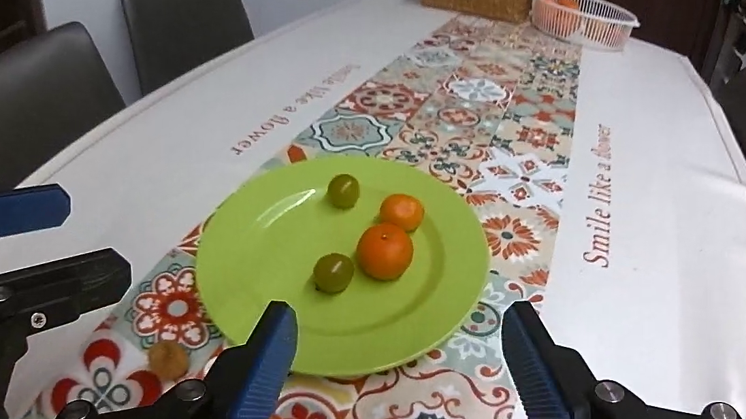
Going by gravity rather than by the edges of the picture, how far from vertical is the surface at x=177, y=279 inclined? 90 deg
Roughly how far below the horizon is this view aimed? 41 deg
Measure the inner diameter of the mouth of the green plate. 196 mm
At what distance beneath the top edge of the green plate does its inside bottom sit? 16 mm
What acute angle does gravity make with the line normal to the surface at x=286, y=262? 2 deg
